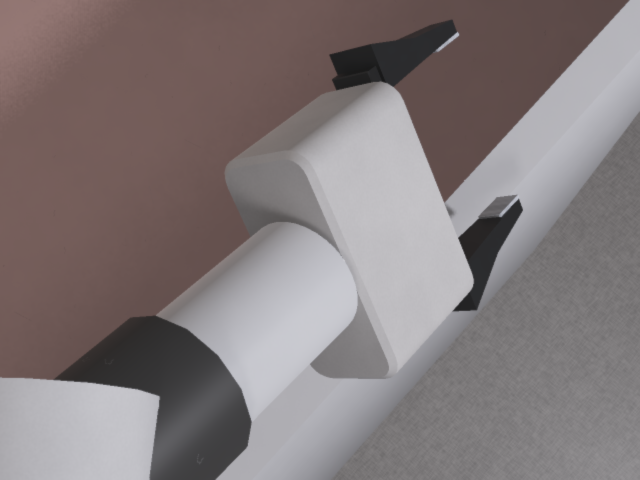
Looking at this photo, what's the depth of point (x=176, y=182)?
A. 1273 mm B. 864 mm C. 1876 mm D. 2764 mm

B

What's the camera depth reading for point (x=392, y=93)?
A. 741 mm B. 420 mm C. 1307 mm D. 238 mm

B

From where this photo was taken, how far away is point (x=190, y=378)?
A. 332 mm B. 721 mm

A

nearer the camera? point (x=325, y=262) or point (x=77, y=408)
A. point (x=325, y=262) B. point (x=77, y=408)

B

